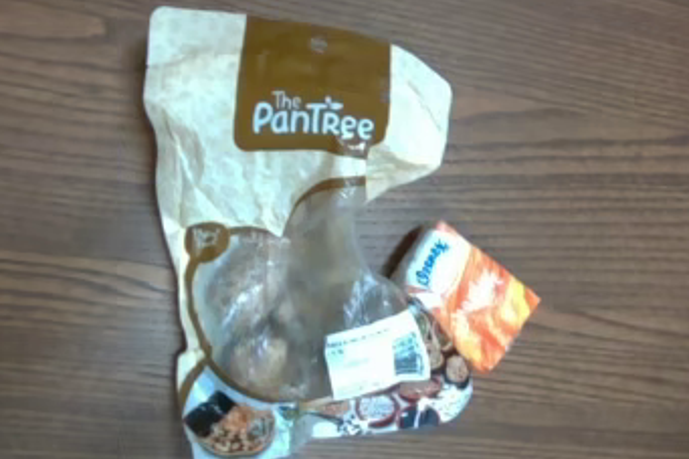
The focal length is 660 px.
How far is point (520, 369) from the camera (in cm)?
38.9
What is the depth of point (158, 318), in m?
0.336
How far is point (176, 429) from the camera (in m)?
0.338
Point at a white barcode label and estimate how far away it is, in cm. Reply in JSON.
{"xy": [376, 354], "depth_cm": 30.8}
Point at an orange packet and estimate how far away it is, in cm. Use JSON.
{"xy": [479, 302], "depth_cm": 35.0}
